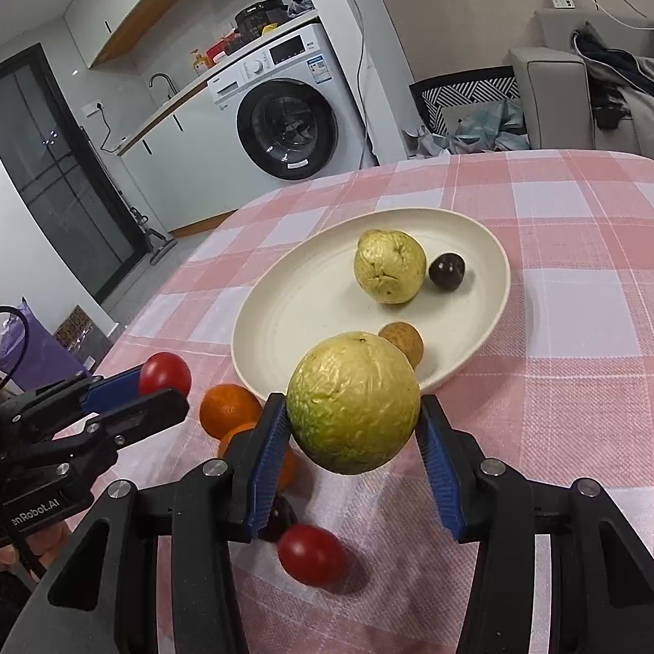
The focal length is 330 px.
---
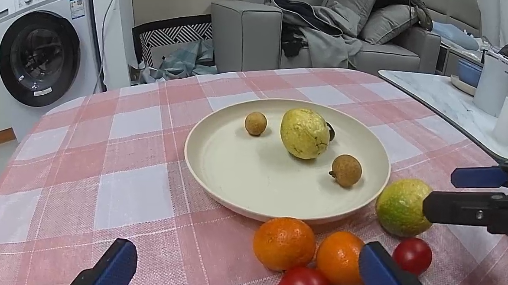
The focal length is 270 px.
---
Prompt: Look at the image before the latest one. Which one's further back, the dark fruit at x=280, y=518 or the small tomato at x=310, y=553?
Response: That's the dark fruit.

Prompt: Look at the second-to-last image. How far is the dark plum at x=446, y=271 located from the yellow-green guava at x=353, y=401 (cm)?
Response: Around 13.9 cm.

